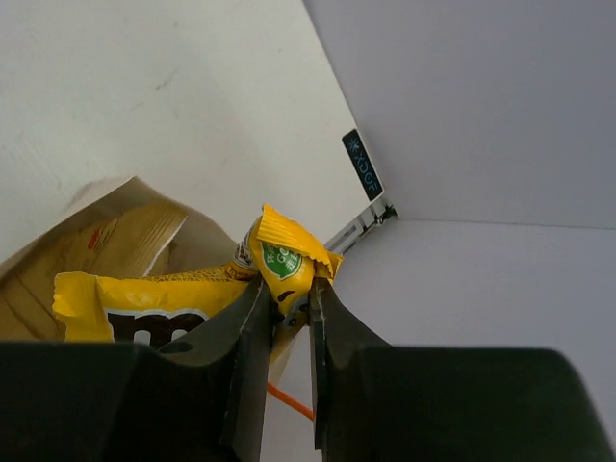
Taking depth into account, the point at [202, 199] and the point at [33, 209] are 6.4 inches apart.
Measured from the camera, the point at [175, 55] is 16.2 inches away.
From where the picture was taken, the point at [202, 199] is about 17.4 inches away.
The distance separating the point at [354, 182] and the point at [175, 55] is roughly 11.5 inches.
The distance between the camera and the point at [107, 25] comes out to 14.7 inches.
